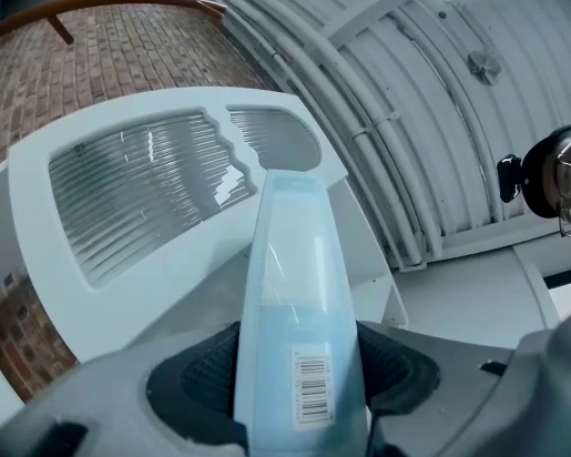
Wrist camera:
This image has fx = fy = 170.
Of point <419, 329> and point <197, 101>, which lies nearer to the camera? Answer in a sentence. Pretty sure it's point <197, 101>.
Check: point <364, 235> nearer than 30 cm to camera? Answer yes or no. No
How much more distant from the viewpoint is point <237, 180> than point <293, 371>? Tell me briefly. 18.3 cm farther.
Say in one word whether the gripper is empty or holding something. Holding
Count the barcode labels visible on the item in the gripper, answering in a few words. One barcode label
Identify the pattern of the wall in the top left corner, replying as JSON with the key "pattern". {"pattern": "brick"}
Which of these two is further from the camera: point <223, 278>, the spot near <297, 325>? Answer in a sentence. Point <223, 278> is the farther one.
